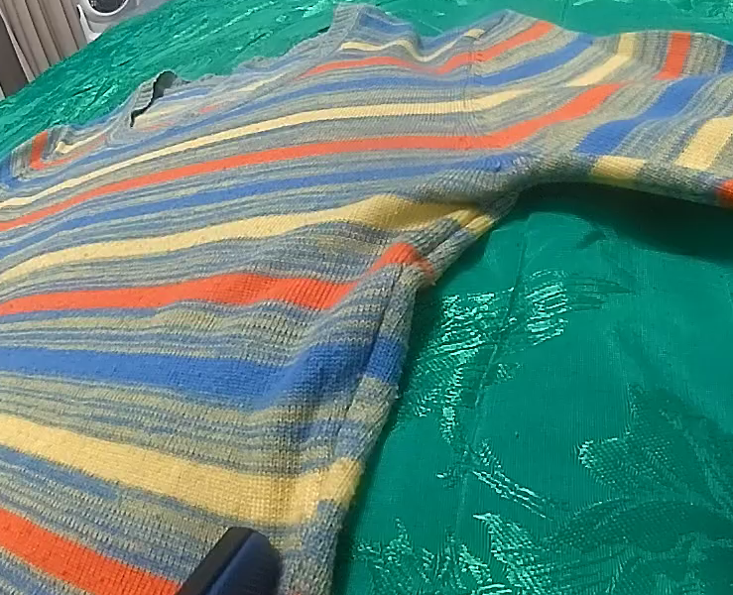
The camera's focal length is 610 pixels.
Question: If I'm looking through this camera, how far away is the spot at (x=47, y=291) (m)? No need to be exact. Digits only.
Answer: 0.19

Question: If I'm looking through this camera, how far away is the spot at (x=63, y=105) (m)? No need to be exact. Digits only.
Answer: 0.59

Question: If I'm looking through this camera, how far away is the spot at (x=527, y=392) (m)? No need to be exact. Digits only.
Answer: 0.12

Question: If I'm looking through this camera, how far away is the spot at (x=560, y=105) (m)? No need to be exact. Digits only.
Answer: 0.19

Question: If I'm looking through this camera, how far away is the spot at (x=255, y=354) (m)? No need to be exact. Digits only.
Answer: 0.14

